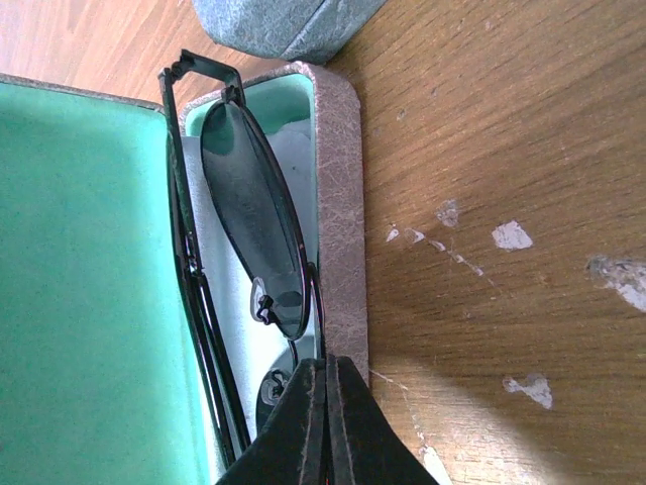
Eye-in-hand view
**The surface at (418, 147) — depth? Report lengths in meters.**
approx. 0.090 meters

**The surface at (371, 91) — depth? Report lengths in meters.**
approx. 0.096 meters

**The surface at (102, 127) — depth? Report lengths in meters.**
approx. 0.110 meters

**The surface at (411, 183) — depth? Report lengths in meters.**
approx. 0.092 meters

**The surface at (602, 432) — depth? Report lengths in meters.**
approx. 0.071 meters

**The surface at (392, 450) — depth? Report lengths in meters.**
approx. 0.056 meters

